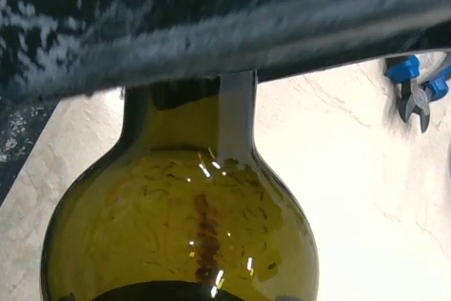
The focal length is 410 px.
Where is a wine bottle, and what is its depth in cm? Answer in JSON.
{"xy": [179, 259], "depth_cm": 8.3}
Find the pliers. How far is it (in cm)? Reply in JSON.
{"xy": [420, 92], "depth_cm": 34.3}
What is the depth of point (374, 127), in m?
0.34
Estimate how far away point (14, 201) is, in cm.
21.9
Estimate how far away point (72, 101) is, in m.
0.24
